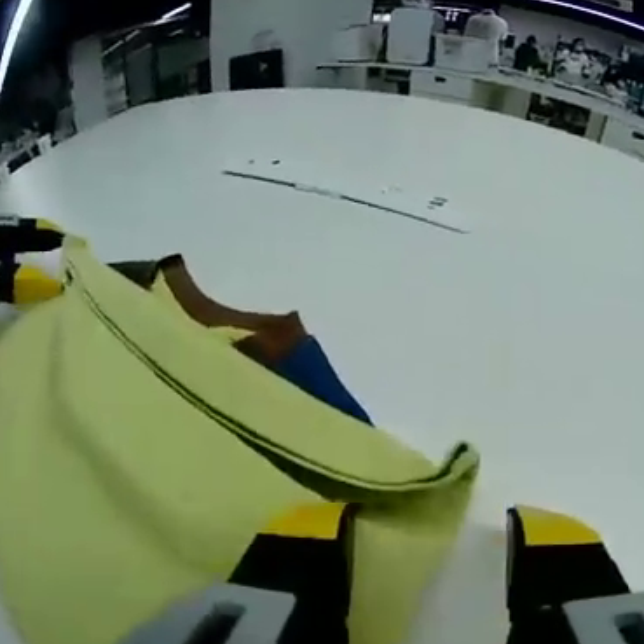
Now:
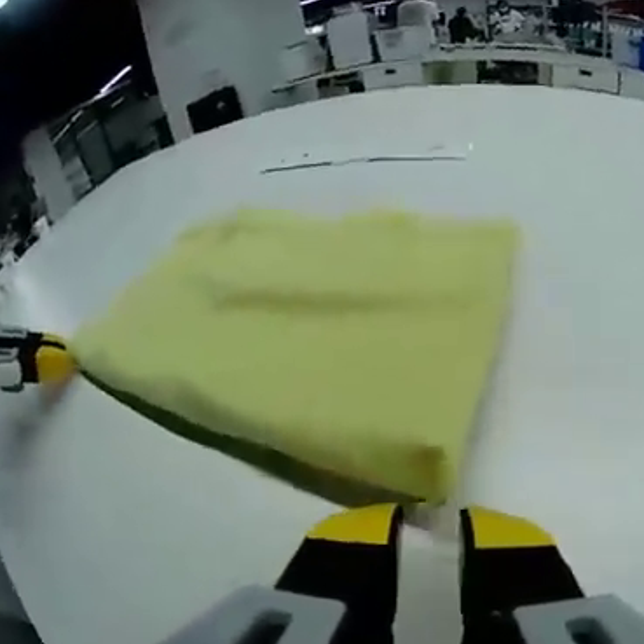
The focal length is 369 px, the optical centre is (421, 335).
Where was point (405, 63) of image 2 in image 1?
[458, 75]
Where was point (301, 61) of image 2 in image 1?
[354, 44]
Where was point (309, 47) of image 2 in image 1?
[366, 32]
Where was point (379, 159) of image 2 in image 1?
[357, 198]
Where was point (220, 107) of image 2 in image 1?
[262, 69]
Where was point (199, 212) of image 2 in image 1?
[136, 208]
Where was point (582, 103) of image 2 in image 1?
[637, 178]
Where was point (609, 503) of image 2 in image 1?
out of view
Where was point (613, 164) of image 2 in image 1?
out of view
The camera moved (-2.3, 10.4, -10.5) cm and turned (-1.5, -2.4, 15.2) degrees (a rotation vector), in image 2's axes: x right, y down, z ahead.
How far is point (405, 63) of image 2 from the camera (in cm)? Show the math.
Same point in image 1: (458, 75)
Lens distortion: too large to triangulate
Estimated depth ≈ 176.9 cm
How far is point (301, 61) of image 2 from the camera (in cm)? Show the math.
Same point in image 1: (354, 44)
Lens distortion: too large to triangulate
Estimated depth ≈ 188.9 cm
